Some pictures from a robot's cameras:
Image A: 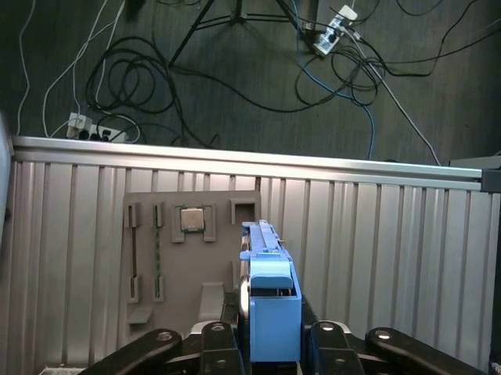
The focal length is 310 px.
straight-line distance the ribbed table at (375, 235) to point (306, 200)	13.0 cm.
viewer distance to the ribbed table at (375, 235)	50.5 cm.
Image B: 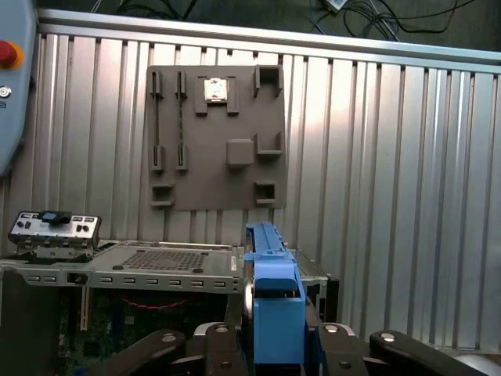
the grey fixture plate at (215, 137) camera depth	47.1 cm.
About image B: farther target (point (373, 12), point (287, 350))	Point (373, 12).
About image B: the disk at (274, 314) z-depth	12.0 cm.
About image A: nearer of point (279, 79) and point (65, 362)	Point (65, 362).
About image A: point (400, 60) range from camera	135.5 cm.
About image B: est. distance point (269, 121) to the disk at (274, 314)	38.8 cm.
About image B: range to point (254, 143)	47.0 cm.
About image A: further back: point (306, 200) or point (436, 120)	Point (436, 120).
